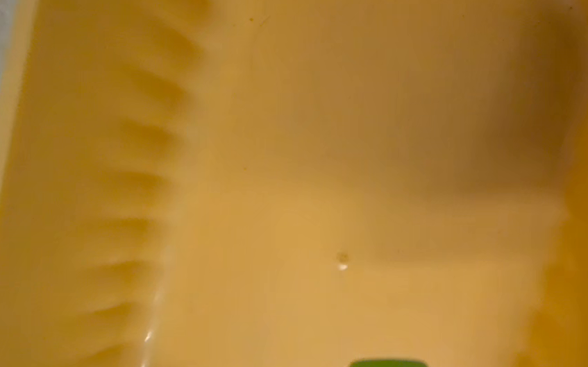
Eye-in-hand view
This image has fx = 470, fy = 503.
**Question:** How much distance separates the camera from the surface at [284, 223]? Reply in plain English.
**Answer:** Roughly 182 millimeters.

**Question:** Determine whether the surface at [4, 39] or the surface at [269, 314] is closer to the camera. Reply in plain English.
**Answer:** That would be the surface at [269, 314].

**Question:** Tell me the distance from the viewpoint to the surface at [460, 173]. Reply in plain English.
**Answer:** Maybe 166 millimeters.

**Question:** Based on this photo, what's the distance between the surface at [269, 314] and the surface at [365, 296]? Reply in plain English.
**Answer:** It's about 38 millimeters.

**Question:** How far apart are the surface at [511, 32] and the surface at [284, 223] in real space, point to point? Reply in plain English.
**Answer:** 104 millimeters or so.

